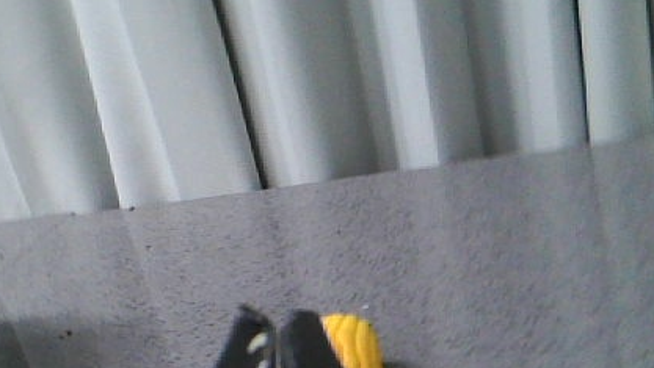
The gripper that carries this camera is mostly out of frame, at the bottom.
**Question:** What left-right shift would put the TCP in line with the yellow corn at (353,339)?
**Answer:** 40 millimetres to the right.

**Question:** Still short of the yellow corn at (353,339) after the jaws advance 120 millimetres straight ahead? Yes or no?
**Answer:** Yes.

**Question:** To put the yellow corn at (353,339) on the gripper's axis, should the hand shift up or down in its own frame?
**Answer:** Down.

